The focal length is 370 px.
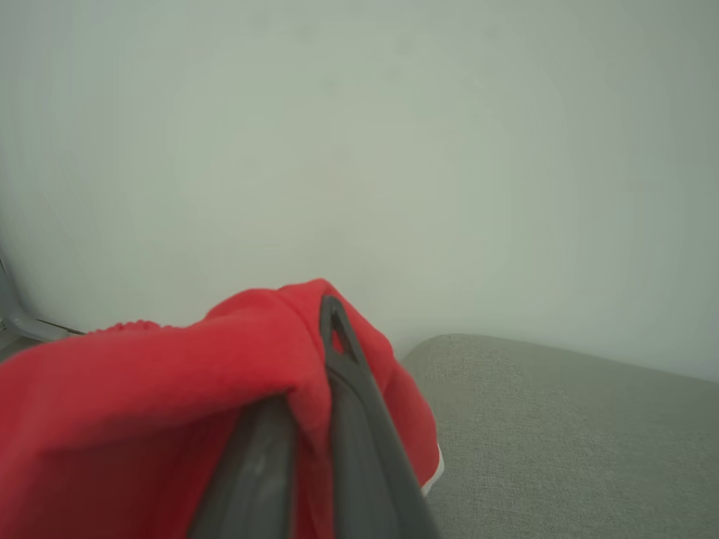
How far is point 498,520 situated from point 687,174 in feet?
1.387

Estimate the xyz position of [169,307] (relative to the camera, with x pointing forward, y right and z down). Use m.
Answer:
(0.689, -0.375, 0.074)

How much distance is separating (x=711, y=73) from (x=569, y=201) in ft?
0.564

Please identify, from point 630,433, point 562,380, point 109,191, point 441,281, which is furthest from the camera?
point 109,191

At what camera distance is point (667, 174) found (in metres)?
0.433

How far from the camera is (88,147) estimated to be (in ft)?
1.902

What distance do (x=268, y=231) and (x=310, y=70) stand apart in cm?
23.1

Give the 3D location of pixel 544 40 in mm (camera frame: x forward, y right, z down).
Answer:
(410, 193, -239)

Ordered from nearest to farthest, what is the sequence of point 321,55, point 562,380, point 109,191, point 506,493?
point 506,493, point 562,380, point 321,55, point 109,191

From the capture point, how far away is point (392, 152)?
0.489 m

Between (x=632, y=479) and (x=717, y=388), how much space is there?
0.860ft

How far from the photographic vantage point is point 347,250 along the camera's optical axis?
56.0 centimetres

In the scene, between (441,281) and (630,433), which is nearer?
(630,433)

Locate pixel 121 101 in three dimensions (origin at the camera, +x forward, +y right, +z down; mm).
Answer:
(536, -358, -255)

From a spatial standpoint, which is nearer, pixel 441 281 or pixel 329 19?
pixel 329 19

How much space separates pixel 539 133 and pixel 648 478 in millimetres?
362

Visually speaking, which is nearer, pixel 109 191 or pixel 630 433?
pixel 630 433

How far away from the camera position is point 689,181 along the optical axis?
0.431m

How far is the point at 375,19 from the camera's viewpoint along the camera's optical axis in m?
0.434

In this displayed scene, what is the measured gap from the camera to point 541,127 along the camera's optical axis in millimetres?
443

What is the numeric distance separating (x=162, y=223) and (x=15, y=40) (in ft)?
1.157

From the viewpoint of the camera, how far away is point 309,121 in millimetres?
495

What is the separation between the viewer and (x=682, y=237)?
0.455 meters
